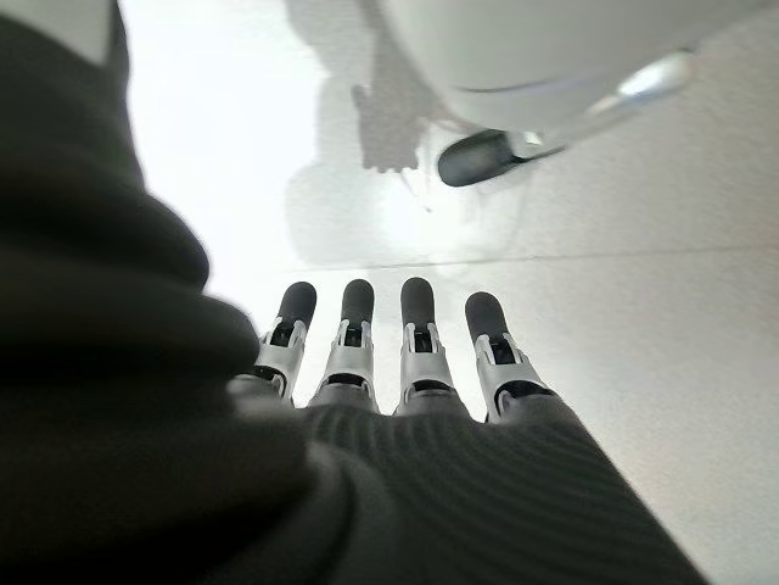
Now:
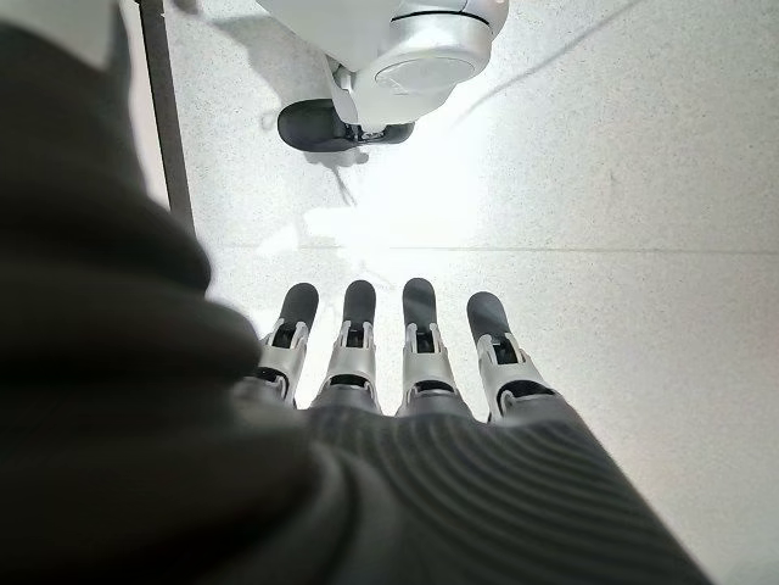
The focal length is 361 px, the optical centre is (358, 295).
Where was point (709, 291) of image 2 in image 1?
[557, 297]
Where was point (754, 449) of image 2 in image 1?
[659, 460]
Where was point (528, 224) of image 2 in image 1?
[363, 246]
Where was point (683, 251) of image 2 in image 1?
[519, 260]
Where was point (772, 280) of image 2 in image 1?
[629, 281]
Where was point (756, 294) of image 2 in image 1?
[613, 296]
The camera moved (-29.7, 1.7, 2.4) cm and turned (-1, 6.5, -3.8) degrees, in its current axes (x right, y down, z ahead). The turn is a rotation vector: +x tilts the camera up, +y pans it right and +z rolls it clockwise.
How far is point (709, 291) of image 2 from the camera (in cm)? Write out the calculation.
Match in image 1: (557, 297)
Lens distortion: small
Without the rotation = (557, 297) rotated by (1, -6.5, 3.8) degrees = (506, 302)
Parallax in x = 506 - 709 = -203 px
Pixels from centre = 506 - 358 = 148 px
Depth = (focal length × move right - pixels from centre × move ahead) / parallax = (361 × (-29.7) - 148 × 2.4) / (-203) = (-10721.7 - 355.2) / (-203) = -11076.9 / (-203) = 54.6 cm
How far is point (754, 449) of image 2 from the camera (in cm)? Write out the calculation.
Match in image 1: (659, 460)
Lens distortion: too large to triangulate
Depth by eye ≈ 62.0 cm
